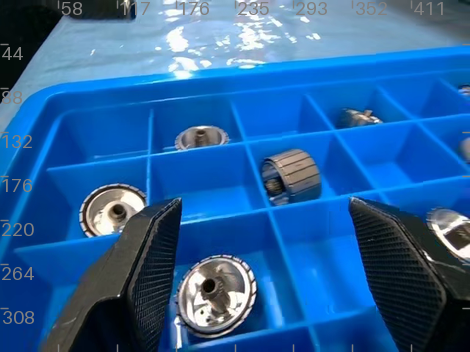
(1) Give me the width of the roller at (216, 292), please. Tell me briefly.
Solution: 35 millimeters wide.
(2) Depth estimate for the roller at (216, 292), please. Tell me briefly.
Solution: It's roughly 119 millimeters from the lens.
